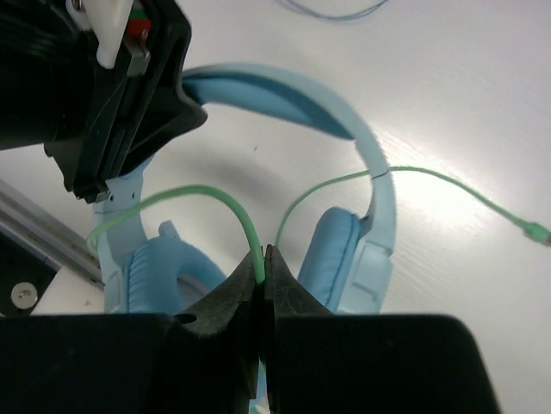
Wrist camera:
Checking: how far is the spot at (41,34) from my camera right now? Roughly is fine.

~11 cm.

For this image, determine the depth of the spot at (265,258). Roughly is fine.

~13 cm.

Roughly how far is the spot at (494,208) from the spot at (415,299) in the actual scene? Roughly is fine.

~12 cm.

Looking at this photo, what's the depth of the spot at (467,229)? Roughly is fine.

~35 cm.

